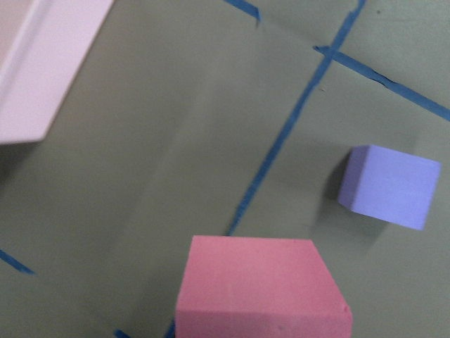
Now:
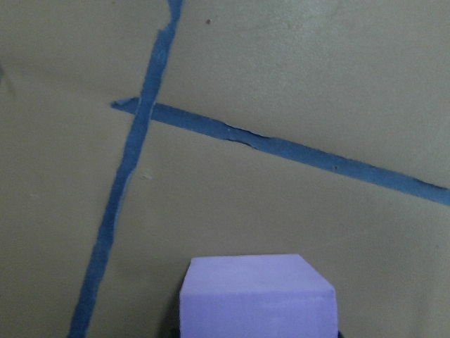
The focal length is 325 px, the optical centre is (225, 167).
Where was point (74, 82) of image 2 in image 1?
[297, 31]
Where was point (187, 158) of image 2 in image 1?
[347, 84]
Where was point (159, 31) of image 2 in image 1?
[349, 11]
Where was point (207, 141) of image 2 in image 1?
[360, 77]
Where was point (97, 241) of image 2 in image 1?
[289, 117]
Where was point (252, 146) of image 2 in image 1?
[384, 85]
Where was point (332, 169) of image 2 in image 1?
[427, 108]
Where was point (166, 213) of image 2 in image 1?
[328, 110]
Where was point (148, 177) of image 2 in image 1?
[323, 90]
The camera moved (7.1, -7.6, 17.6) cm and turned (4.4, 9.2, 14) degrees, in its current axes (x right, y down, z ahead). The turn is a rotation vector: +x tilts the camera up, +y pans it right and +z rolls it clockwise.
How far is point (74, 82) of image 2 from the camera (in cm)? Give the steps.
Same point in image 1: (297, 31)
Lens distortion: small
With the camera's turn undone = (297, 31) rotated by (-4.4, -9.2, -14) degrees = (213, 54)
Parallax in x = 213 - 74 = 139 px
Pixels from centre = 213 - 225 = -12 px
Depth = (focal length * move right - pixels from centre * move ahead) / parallax = (325 * 7.1 - (-12) * 17.6) / 139 = (2307.5 - (-211.2)) / 139 = 2518.7 / 139 = 18.1 cm
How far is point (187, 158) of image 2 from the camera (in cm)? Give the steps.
Same point in image 1: (347, 84)
Lens distortion: small
With the camera's turn undone = (347, 84) rotated by (-4.4, -9.2, -14) degrees = (270, 94)
Parallax in x = 270 - 187 = 83 px
Pixels from centre = 270 - 225 = 45 px
Depth = (focal length * move right - pixels from centre * move ahead) / parallax = (325 * 7.1 - 45 * 17.6) / 83 = (2307.5 - 792) / 83 = 1515.5 / 83 = 18.3 cm
